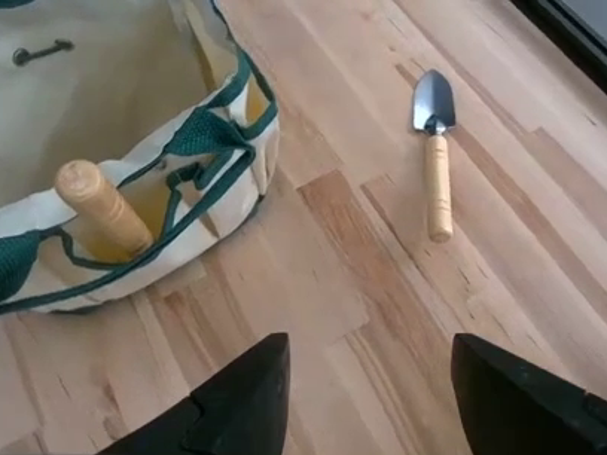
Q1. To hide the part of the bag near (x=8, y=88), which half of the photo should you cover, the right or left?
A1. left

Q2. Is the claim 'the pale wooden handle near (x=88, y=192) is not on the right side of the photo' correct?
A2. yes

